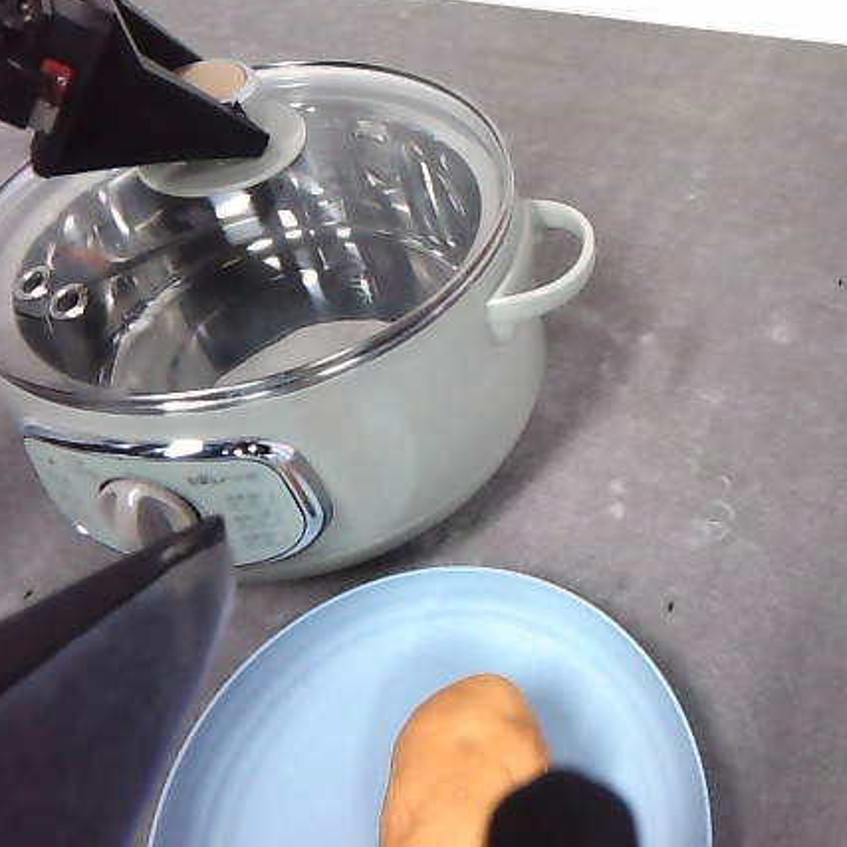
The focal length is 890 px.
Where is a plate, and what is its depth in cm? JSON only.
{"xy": [282, 766], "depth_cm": 35.3}
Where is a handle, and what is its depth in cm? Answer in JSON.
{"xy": [506, 310], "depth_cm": 36.6}
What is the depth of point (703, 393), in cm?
47.6
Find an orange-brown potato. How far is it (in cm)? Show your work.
Location: (473, 746)
Edge pixels: (393, 760), (548, 760)
Span in pixels = 548 - 393 = 155 px
Real span ≈ 5.3 cm
Distance = focal length · real span / span in pixels = 890 · 5.3 / 155 = 30.4 cm
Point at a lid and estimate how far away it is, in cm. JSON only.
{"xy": [177, 286], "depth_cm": 47.4}
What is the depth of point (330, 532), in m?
0.370
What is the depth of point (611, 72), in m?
0.712
